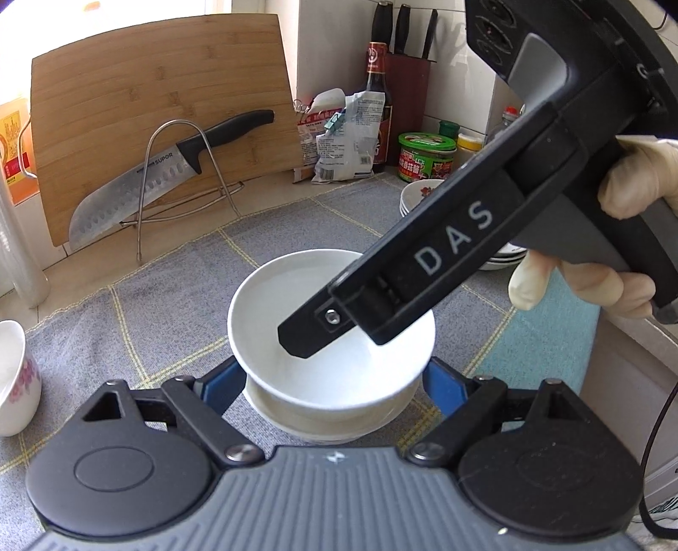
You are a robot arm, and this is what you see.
Camera distance of the grey checked mat at pixel (170, 297)?
A: 3.0 inches
B: 5.7 inches
C: 11.1 inches
C

Please compare the plain white bowl at pixel (353, 374) and the cutting board at pixel (161, 110) and say which is nearer to the camera.
A: the plain white bowl
B: the cutting board
A

camera to pixel (583, 411) distance pls
A: 4.9 inches
B: 2.5 inches
B

Of pixel (166, 513) and pixel (238, 37), is the latter farther from the camera?
A: Yes
B: No
A

The large knife at pixel (170, 178) is how far from the cutting board at pixel (161, 110)?
A: 3.5 inches
B: 5.4 inches
C: 2.2 inches
A

